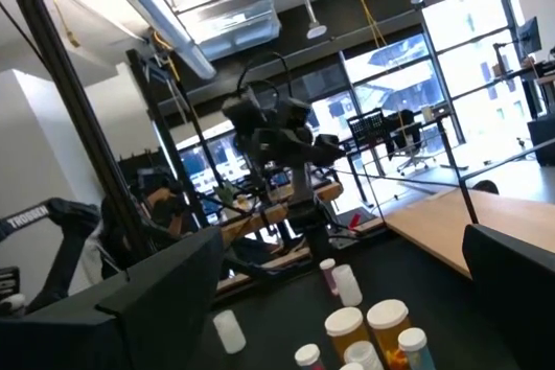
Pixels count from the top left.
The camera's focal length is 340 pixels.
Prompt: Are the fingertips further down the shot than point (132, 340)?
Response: no

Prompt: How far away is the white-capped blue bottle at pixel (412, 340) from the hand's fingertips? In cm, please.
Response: 25.3

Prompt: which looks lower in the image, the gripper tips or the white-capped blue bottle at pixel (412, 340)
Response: the white-capped blue bottle at pixel (412, 340)

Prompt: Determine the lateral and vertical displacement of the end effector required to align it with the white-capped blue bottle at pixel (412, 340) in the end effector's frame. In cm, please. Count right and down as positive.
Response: (7.5, 18.9)

